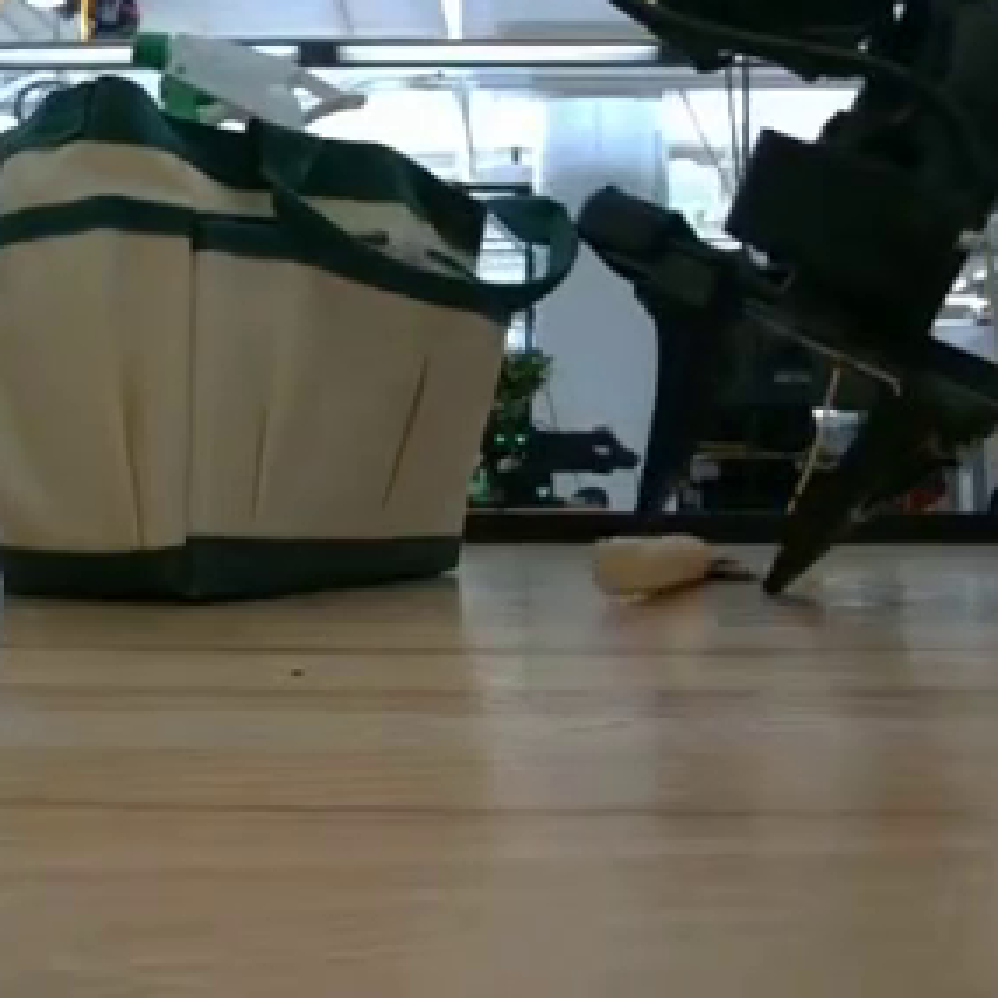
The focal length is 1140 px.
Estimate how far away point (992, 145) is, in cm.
35.5
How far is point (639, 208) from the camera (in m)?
0.382
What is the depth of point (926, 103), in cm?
35.3
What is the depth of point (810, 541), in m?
0.351
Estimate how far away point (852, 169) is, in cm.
29.8
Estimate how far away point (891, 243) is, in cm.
30.4
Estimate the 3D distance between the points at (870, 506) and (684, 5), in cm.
17.4
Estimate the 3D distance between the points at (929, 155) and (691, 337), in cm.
9.0
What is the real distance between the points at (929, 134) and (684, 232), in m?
0.084
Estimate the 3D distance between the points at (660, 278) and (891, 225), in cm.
9.9
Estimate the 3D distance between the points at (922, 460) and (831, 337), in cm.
4.9
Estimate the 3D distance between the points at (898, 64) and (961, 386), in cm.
10.4
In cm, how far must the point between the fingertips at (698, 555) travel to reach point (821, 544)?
3.9
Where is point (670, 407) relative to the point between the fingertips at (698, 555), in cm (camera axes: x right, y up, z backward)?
-0.8, 4.8, -0.5
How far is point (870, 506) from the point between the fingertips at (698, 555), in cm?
5.7
